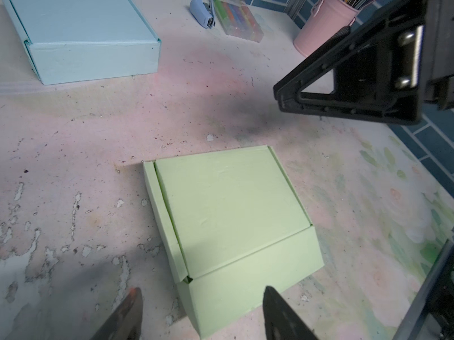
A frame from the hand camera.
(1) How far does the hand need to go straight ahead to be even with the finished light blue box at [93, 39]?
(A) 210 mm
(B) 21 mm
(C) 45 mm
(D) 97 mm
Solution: (A) 210 mm
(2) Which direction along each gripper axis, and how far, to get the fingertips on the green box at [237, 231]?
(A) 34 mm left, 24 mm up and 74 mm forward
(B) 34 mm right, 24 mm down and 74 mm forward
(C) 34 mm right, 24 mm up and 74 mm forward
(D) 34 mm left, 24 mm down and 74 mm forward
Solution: (B) 34 mm right, 24 mm down and 74 mm forward
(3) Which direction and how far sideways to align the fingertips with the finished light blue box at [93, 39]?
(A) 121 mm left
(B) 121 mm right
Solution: (A) 121 mm left
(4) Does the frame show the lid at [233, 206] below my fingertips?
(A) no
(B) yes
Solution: (A) no
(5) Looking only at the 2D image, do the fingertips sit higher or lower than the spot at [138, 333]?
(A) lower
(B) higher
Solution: (B) higher
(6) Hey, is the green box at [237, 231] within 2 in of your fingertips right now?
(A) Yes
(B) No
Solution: (B) No
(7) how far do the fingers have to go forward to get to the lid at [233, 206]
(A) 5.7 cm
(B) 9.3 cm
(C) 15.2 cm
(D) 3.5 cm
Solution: (B) 9.3 cm
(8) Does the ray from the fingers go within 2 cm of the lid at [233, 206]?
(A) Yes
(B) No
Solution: (B) No
